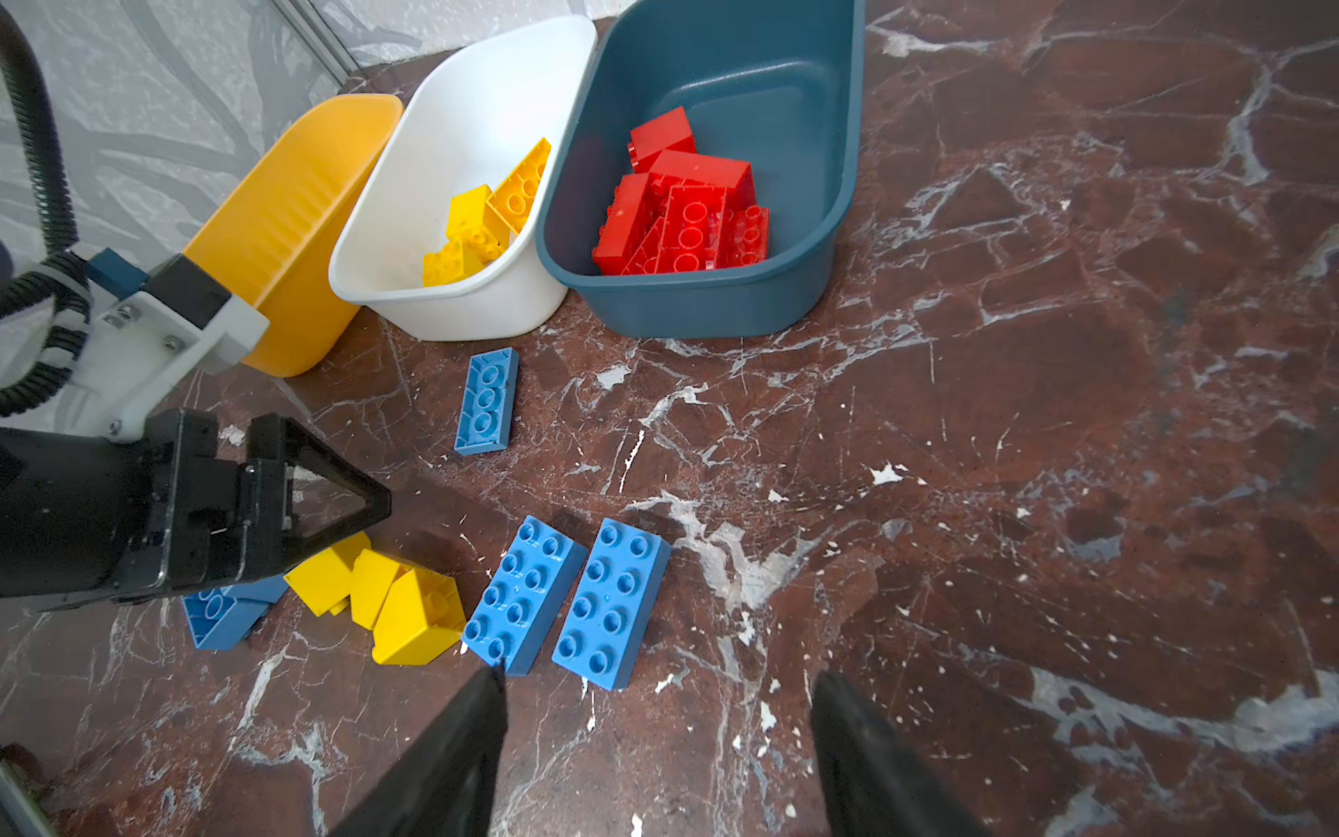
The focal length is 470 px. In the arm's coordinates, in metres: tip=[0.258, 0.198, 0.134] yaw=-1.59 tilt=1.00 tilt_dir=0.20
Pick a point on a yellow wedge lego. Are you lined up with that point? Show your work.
Yellow wedge lego: pixel (513, 199)
Where the gripper would land if lowered straight down: (744, 692)
Error right in the picture: about -0.135 m
Error up in the picture: about 0.302 m
Picture right, in the arm's axes = (cos(yaw), sin(yaw)) = (cos(-1.59), sin(-1.59)) = (-0.019, -1.000)
Picture up, in the arm's axes = (-sin(yaw), cos(yaw)) = (1.000, -0.019)
Move = error right * picture right + error up * picture up = -0.135 * (-0.019, -1.000) + 0.302 * (1.000, -0.019) = (0.305, 0.129) m
Goal = tip + move = (0.258, 0.198) + (0.305, 0.129) = (0.563, 0.327) m
Length of the move = sqrt(0.305^2 + 0.129^2) = 0.331 m
Lined up (within 0.02 m)? 0.331 >= 0.02, so no
